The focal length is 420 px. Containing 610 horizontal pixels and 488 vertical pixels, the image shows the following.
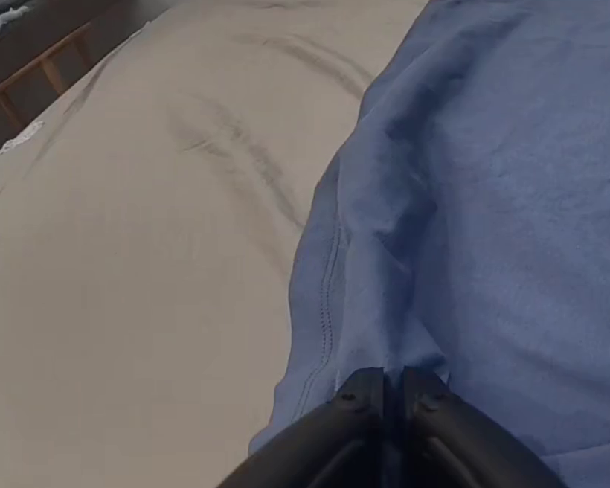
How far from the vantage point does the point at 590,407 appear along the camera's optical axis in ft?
0.337

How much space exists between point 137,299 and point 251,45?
0.380 meters

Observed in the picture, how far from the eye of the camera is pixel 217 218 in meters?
0.250

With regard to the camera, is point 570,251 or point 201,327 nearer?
point 570,251

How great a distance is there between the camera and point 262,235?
8.80 inches

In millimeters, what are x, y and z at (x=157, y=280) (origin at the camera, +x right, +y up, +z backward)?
(-84, -21, -232)

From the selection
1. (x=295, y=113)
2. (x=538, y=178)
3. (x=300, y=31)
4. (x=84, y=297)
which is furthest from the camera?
(x=300, y=31)

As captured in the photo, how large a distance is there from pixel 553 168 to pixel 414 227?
72 mm

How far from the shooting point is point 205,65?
0.495 meters

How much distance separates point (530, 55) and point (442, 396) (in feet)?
0.820

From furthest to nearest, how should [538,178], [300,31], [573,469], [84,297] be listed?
[300,31]
[84,297]
[538,178]
[573,469]

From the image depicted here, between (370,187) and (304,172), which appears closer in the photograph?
(370,187)

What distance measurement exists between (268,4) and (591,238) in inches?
26.69

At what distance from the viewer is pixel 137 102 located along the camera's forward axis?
1.626 ft

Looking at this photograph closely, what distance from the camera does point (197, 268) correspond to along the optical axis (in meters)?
0.226

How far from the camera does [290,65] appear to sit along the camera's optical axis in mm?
385

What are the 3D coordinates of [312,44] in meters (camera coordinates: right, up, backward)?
(0.002, 0.209, -0.413)

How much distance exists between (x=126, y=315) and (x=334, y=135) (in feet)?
0.542

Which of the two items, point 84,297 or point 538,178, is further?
point 84,297

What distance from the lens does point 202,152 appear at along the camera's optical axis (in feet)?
1.045

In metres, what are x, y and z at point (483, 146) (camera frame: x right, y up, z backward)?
(0.089, 0.049, -0.196)

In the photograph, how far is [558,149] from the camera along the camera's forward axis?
0.173m

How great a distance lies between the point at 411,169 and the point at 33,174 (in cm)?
49.3
